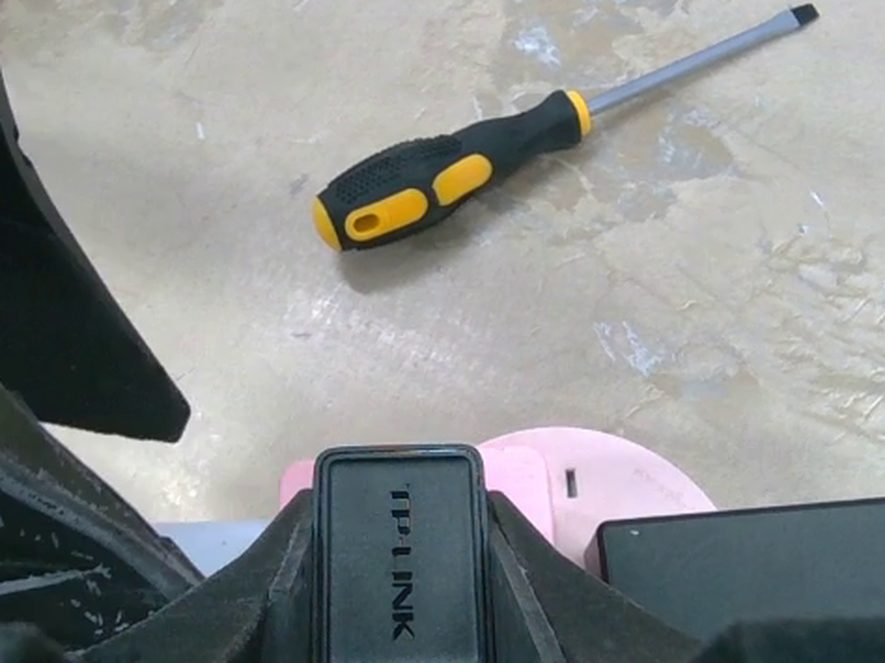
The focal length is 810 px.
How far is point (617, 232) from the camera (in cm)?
28.2
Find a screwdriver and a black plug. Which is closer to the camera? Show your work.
Screwdriver: pixel (402, 191), depth: about 26.9 cm
Black plug: pixel (402, 620), depth: about 11.3 cm
Comparison: 11.3 < 26.9
Answer: black plug
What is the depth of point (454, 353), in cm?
27.6
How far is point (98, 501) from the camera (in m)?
0.13
